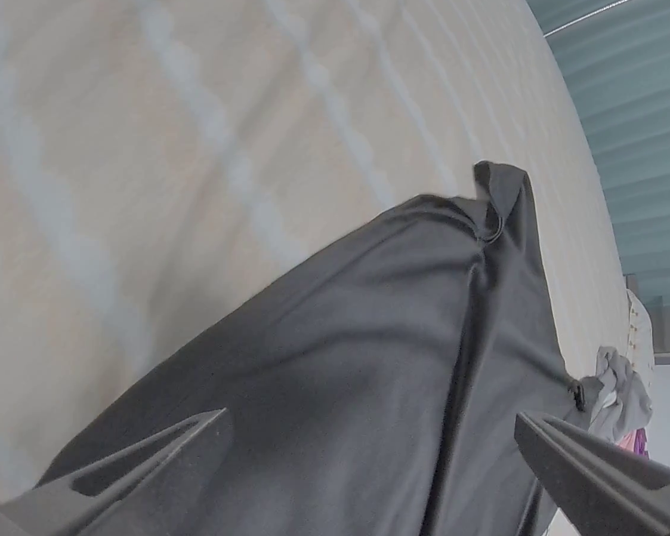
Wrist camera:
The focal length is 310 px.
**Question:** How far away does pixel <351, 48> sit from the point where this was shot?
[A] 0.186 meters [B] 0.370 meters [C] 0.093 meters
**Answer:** [A] 0.186 meters

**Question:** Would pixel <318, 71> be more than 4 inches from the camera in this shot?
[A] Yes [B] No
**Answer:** [A] Yes

